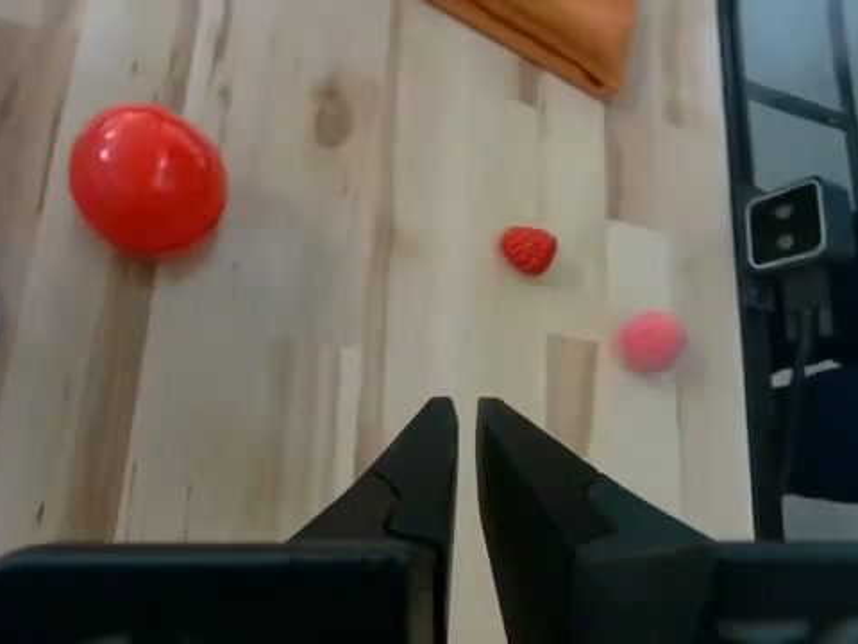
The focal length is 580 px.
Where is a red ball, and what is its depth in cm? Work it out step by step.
Position in the image: (145, 167)
Opposite edges: (96, 230), (196, 130)
Size in pixels = √((196 − 96)² + (230 − 130)²) = 141 px
Actual size ≈ 5.1 cm
Distance = focal length × actual size ÷ size in pixels = 580 × 5.1 ÷ 141 = 21.0 cm
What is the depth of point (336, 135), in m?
0.271
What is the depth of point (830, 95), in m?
1.892
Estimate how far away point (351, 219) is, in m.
0.266
